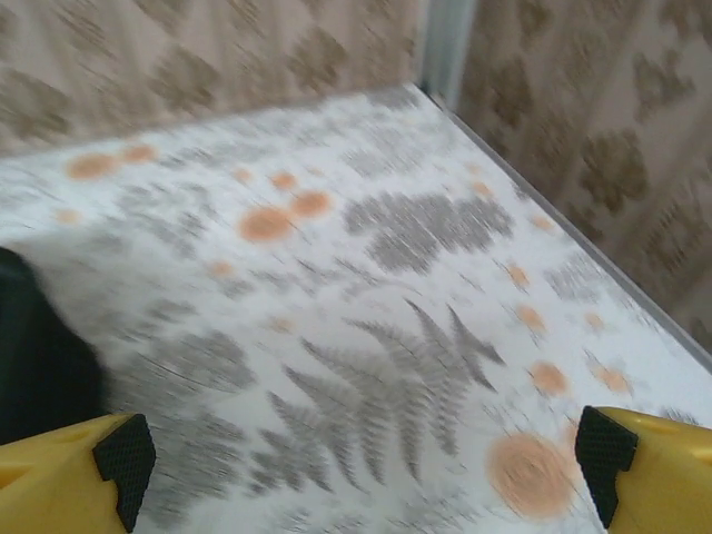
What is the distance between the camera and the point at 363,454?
0.721 ft

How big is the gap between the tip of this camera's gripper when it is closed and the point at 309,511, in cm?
13.7

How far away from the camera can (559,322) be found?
27.6 cm

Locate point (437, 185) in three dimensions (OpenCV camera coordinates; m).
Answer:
(0.067, -0.069, 0.369)

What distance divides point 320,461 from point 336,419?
2.2cm

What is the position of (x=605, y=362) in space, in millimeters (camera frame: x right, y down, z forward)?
(147, 57, 257)

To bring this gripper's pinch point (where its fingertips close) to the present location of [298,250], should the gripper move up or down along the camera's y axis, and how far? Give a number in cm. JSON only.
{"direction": "up", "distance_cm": 4.7}

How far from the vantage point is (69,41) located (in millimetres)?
378

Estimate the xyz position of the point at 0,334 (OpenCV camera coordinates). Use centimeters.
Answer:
(-13.1, 2.5, 15.7)

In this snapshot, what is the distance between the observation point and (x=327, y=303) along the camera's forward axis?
0.28 metres

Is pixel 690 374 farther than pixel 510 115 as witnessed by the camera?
No

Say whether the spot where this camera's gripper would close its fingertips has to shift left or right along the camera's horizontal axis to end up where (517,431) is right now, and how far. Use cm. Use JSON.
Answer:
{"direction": "right", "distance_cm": 8.3}

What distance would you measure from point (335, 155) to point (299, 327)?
0.616 ft

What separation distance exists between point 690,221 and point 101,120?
0.52 meters

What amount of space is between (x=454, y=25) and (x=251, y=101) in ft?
0.78

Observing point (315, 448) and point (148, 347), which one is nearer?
point (315, 448)

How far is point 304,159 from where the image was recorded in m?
0.39

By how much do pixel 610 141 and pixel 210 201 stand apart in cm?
32.3

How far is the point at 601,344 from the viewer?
0.870ft

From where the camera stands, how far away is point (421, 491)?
20.9cm

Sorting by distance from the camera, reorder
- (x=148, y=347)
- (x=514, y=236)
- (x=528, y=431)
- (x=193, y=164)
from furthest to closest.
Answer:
(x=193, y=164)
(x=514, y=236)
(x=148, y=347)
(x=528, y=431)

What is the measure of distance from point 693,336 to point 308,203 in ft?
1.02

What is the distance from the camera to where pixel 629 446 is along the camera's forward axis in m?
0.08

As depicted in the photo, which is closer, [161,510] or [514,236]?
[161,510]

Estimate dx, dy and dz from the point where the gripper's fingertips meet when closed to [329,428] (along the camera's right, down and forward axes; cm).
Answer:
(-1.7, 5.0, 13.5)

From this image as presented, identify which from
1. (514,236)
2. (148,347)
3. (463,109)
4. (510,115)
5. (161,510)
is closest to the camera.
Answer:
(161,510)

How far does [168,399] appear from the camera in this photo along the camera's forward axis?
0.24m
